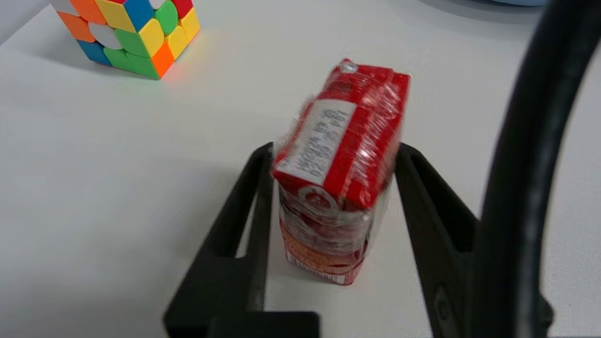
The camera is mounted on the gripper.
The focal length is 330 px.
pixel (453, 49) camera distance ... 23.1 cm
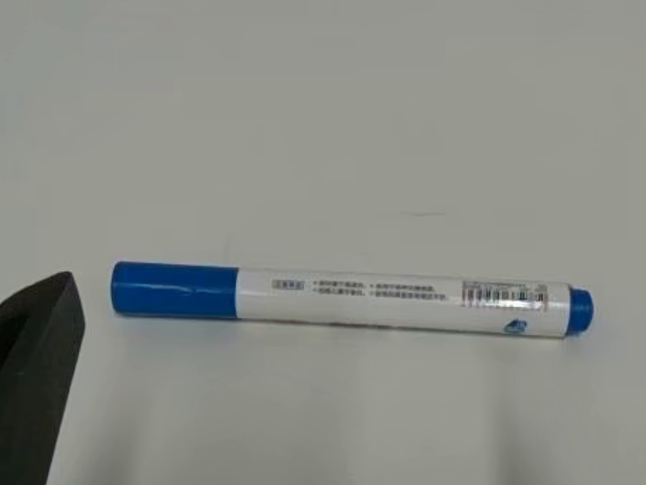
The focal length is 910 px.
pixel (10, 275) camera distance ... 30.0 cm
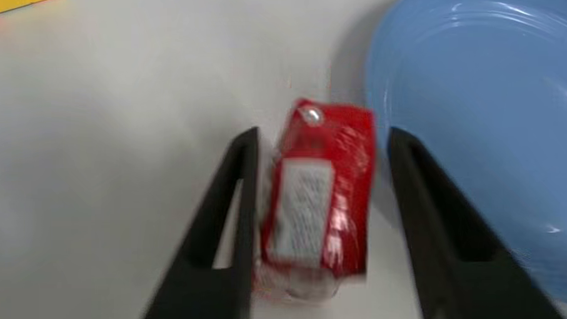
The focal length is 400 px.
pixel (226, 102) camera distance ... 22.0 cm
